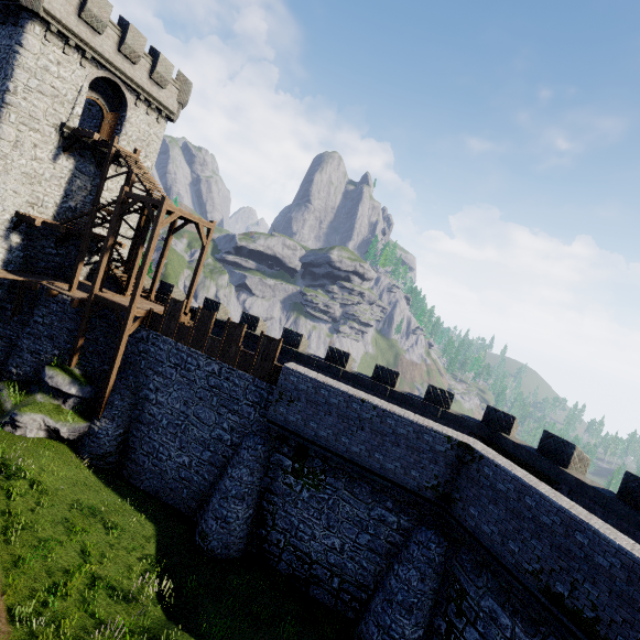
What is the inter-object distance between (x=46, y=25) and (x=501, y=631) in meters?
34.2

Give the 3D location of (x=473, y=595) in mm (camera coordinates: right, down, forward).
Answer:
(5217, 9368, 12155)

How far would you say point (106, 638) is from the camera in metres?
10.3

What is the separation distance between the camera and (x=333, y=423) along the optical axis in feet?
49.6

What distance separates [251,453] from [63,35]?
83.8 feet

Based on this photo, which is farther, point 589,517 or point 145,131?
point 145,131

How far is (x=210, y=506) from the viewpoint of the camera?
16180mm

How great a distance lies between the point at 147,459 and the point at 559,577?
60.2 ft

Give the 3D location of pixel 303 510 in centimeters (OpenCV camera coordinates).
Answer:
(-73, 850, 1594)

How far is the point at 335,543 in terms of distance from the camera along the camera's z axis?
50.4 feet

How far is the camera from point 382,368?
18.8 metres

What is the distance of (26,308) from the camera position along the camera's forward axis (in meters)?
21.1

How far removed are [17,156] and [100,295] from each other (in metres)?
9.63

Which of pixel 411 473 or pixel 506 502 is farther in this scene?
pixel 411 473

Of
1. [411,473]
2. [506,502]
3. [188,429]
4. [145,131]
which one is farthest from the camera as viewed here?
[145,131]

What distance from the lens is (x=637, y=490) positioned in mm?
11961

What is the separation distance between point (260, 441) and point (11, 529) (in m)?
9.06

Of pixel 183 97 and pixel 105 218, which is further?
pixel 183 97

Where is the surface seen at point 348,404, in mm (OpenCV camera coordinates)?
(1215, 3572, 14918)

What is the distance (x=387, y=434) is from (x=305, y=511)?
5387mm

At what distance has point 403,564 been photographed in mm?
13536

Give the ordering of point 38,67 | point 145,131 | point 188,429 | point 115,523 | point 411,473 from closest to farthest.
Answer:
point 411,473 < point 115,523 < point 188,429 < point 38,67 < point 145,131

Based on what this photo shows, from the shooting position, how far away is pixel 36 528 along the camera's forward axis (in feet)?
42.7
